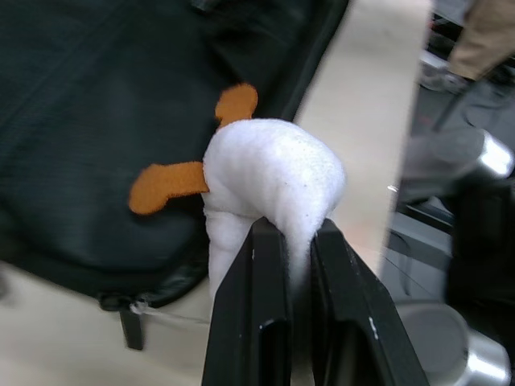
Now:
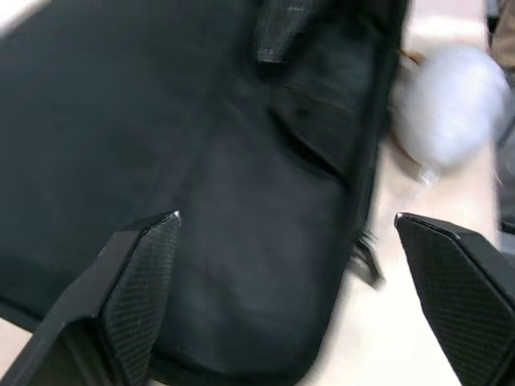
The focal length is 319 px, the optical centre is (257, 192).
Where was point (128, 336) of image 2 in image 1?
on the gripper
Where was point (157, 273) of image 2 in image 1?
on the gripper
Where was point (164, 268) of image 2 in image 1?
on the gripper
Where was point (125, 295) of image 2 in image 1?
on the gripper
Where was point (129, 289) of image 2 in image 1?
on the gripper
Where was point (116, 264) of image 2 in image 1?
on the gripper
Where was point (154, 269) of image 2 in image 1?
on the gripper
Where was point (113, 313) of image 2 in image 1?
on the gripper
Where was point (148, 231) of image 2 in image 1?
on the gripper
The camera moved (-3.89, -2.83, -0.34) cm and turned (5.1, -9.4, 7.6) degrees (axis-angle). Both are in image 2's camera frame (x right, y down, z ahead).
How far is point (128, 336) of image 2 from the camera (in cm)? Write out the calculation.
Same point in image 1: it moves with the camera, so can't triangulate
Depth ~ 6.4 cm
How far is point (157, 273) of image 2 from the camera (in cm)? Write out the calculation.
Same point in image 1: it moves with the camera, so can't triangulate
Depth ~ 7.9 cm
